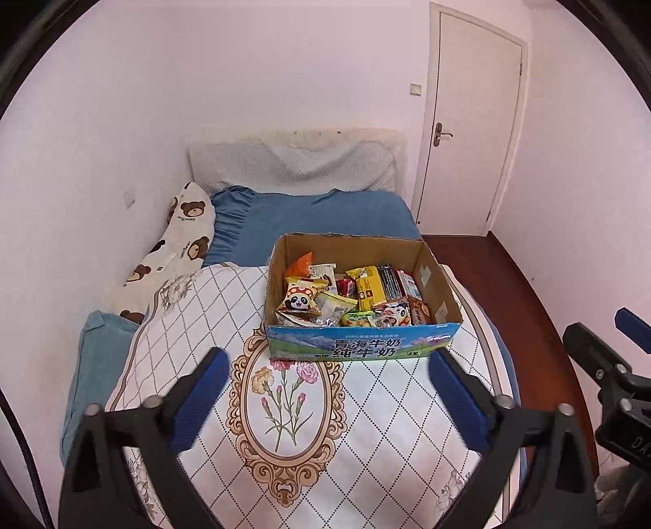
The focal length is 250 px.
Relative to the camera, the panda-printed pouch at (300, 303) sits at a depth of 41.9 cm.
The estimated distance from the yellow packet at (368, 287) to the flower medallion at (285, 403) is 27.8 cm.
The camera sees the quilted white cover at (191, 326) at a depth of 46.6 cm.
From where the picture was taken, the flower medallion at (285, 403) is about 36.3 cm away.
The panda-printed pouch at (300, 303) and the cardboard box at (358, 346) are 12.2 cm apart.
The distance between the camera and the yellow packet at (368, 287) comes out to 49.9 cm.
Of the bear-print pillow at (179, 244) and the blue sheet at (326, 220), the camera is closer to the bear-print pillow.
